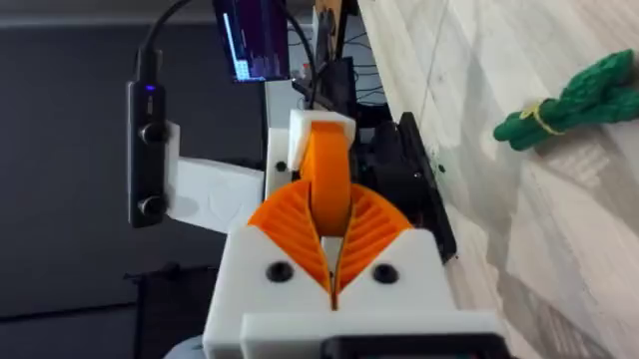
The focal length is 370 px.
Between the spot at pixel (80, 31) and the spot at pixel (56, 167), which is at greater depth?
It's the spot at pixel (80, 31).
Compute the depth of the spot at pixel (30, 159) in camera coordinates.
The camera is 2.27m from the spot at pixel (30, 159).
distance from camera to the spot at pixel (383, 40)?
Maybe 0.59m.
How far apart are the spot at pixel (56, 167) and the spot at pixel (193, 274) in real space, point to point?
Looks like 1.21m.
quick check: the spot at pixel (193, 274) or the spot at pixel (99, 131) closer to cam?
The spot at pixel (193, 274) is nearer.
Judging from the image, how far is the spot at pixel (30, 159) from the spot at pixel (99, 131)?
Somewhere around 0.42m.
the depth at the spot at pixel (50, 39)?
That's 2.76m.
